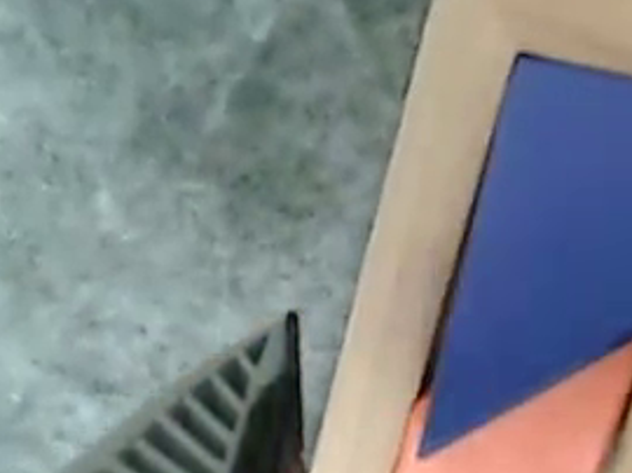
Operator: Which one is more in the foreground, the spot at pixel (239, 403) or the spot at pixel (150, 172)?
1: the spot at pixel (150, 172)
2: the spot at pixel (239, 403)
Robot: 2
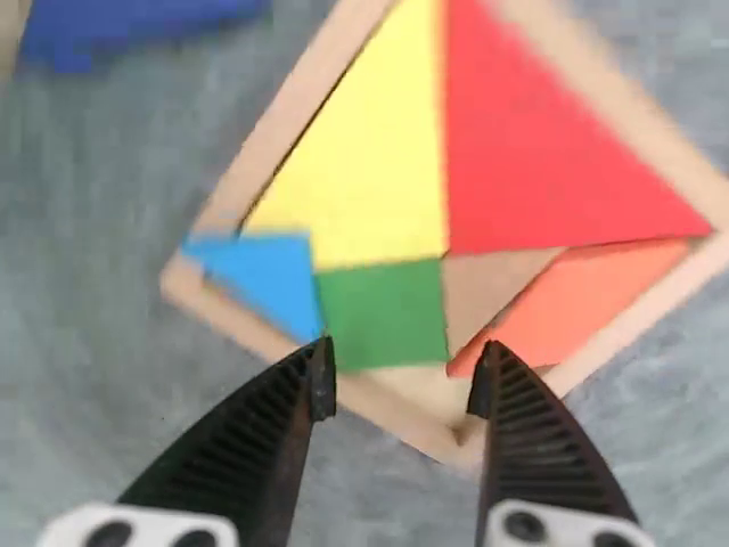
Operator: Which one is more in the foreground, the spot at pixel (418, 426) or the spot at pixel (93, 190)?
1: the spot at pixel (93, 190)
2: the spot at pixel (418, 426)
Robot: 1
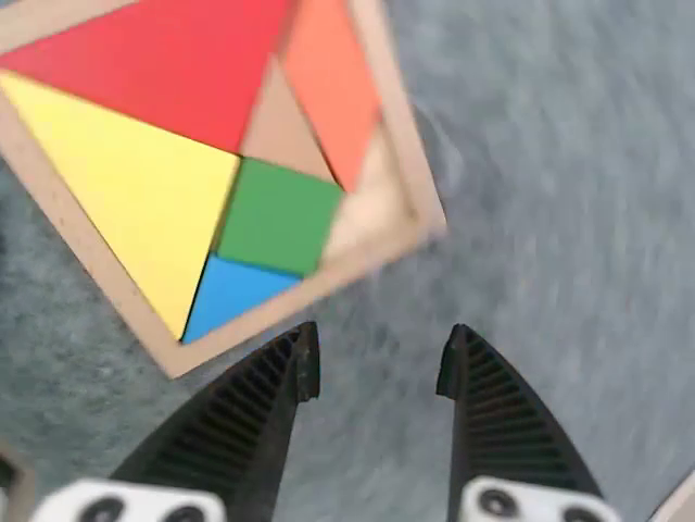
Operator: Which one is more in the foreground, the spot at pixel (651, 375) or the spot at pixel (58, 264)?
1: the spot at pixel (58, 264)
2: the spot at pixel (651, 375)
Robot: 1
